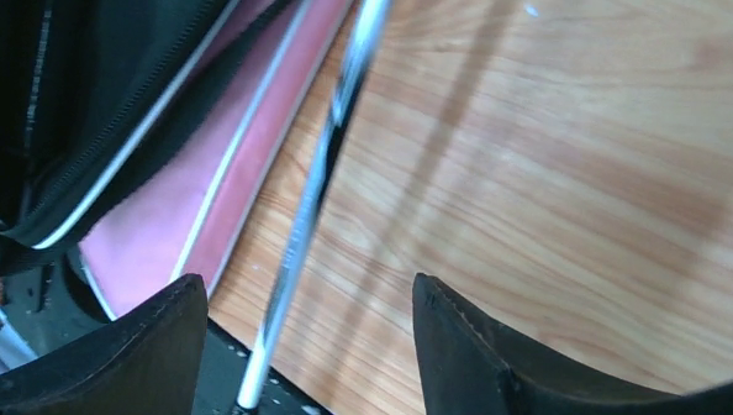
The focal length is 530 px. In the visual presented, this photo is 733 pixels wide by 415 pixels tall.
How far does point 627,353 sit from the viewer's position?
152 mm

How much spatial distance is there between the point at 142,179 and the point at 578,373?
160mm

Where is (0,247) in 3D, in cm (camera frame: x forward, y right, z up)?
(18.4, -13.8, -1.5)

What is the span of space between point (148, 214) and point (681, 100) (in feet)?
0.62

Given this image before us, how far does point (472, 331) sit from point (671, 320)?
7.5cm

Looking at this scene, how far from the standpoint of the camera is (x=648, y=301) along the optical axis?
14.8cm

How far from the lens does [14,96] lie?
16.9 centimetres

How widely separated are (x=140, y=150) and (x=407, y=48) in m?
0.10

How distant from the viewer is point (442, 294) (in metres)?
0.12

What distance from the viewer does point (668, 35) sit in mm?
138

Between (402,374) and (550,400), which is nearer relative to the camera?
(550,400)

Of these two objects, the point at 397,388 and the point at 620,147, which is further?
the point at 397,388

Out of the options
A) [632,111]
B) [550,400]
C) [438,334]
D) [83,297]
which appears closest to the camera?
[550,400]

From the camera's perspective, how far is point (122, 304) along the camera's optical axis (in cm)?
23.3

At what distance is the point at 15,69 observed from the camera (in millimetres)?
167

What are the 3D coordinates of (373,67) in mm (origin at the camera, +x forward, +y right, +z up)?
(182, 2, 47)

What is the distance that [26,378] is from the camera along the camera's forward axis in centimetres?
7.2

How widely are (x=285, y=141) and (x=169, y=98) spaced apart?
5.4 centimetres

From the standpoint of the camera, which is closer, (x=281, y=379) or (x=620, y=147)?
(x=620, y=147)

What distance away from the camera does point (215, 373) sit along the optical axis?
24.6cm

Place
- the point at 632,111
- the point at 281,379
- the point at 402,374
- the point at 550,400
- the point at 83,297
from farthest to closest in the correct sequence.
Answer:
1. the point at 83,297
2. the point at 281,379
3. the point at 402,374
4. the point at 632,111
5. the point at 550,400

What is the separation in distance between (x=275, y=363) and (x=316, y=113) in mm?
109

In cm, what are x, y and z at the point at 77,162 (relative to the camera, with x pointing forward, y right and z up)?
(17.0, -9.8, 1.5)
